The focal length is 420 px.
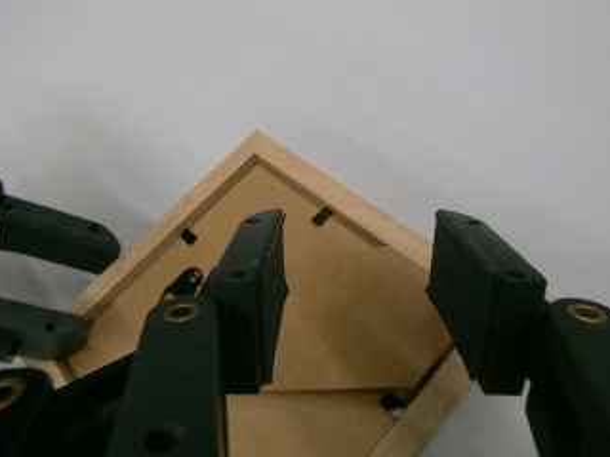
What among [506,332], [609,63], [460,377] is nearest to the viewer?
[506,332]

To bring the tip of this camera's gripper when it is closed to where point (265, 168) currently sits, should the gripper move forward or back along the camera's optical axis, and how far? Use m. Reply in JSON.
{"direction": "forward", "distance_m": 0.053}

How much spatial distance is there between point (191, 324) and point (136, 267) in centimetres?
10.1

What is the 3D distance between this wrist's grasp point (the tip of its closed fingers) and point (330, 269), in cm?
2.3

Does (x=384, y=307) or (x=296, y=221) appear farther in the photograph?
(x=296, y=221)

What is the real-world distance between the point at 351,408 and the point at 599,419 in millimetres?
77

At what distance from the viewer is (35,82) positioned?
281mm

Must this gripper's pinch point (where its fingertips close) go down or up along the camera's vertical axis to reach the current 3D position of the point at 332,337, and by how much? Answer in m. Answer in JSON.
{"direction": "down", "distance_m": 0.026}

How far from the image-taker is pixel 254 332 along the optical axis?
0.229ft

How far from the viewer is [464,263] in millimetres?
79

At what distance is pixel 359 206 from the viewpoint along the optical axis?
14.0 centimetres

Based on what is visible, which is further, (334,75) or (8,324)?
(334,75)

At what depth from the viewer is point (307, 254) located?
0.142 m

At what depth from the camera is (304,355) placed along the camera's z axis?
12.2 cm

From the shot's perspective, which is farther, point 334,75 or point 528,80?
point 334,75

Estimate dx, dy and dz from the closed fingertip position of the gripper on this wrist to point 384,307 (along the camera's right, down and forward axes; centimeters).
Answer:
(1.0, 1.7, 1.0)

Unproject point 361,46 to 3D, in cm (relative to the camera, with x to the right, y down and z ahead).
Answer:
(3.1, -10.0, 22.6)

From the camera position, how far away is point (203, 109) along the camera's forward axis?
0.761ft

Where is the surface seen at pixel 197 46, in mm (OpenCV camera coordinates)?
(-67, -114, 261)

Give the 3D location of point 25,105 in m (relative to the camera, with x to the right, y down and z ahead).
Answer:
(-0.178, -0.078, 0.271)

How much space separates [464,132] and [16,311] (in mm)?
180

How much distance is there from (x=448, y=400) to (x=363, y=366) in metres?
0.024

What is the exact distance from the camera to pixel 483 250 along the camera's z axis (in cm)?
7.6

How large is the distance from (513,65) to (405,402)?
168mm

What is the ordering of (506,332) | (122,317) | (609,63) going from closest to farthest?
(506,332) < (122,317) < (609,63)

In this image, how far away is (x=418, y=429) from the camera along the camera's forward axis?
0.105 metres

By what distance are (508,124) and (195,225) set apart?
14.1cm
